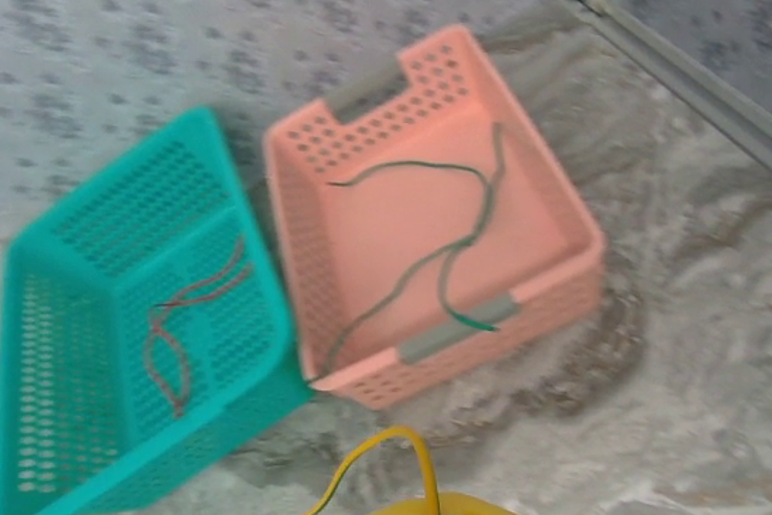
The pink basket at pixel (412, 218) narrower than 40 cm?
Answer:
yes
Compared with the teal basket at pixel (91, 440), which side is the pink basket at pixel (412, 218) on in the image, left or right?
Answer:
right
